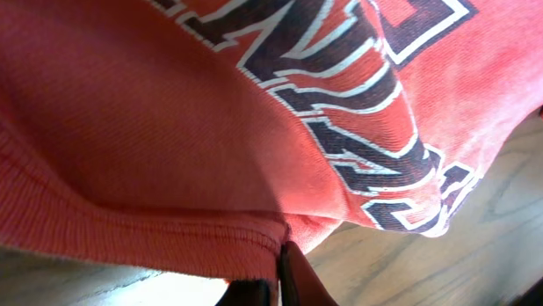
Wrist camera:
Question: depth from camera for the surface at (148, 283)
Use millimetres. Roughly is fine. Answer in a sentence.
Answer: The depth is 89 mm.

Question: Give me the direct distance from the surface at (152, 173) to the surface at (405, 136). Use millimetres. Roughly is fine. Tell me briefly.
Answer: Roughly 68 mm.

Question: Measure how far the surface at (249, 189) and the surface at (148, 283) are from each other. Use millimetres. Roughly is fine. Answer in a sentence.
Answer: I get 44 mm.

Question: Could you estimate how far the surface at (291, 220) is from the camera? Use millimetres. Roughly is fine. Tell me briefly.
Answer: Approximately 99 mm.

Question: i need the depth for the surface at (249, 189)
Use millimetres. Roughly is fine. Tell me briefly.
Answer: 87 mm from the camera.

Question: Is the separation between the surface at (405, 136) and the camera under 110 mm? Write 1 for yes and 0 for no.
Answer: 1

